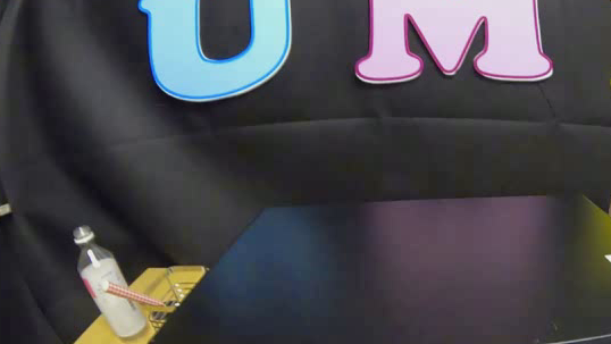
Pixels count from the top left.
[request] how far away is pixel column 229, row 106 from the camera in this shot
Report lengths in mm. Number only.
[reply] 675
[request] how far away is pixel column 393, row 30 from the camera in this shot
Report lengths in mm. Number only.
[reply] 598
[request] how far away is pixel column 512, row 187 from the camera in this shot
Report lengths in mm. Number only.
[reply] 619
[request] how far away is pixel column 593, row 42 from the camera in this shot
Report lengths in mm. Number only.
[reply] 524
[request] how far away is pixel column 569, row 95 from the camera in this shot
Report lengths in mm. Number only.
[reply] 559
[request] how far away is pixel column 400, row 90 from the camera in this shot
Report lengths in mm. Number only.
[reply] 621
